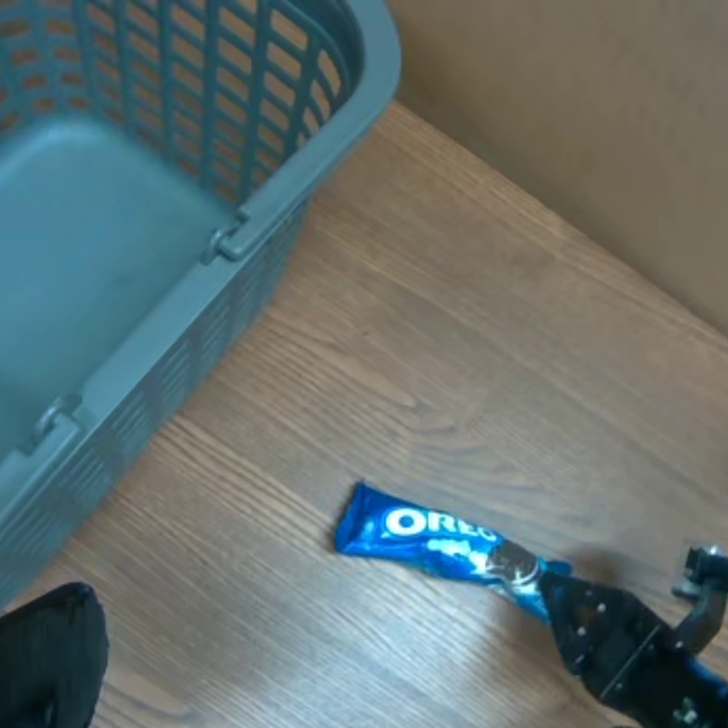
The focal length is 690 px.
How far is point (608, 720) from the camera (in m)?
0.552
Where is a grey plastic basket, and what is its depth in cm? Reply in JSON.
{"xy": [58, 159], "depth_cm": 54.8}
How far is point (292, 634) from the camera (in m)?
0.504
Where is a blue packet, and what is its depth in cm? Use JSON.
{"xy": [399, 530], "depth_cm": 51.7}
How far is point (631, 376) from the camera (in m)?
0.660
